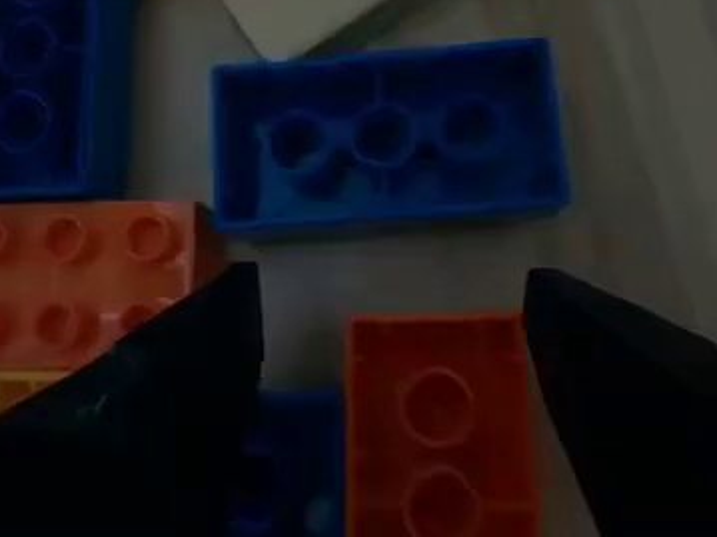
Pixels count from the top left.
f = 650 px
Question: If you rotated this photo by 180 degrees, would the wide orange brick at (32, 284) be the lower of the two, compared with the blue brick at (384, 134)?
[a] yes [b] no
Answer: b

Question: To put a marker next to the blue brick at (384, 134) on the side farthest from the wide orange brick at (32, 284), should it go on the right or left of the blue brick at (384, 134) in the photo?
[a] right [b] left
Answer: a

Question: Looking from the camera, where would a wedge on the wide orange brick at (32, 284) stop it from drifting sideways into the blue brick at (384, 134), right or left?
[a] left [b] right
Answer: b

